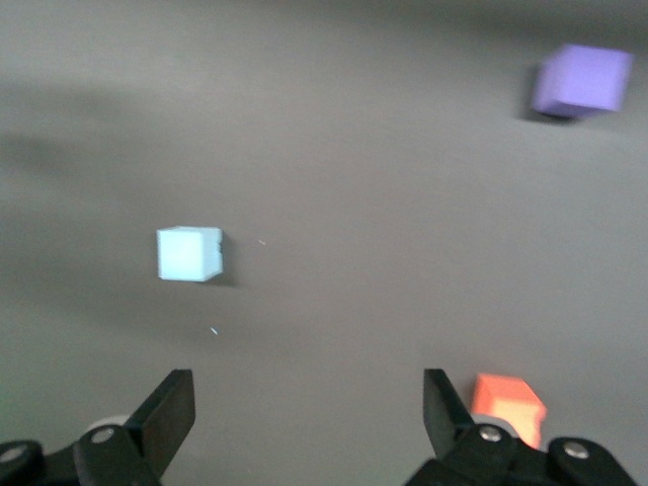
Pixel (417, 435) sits 55.9 centimetres from the camera.
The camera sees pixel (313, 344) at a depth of 55.4 centimetres.
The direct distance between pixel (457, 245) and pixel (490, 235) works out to 4.5 centimetres.
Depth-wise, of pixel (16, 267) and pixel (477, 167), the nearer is pixel (477, 167).
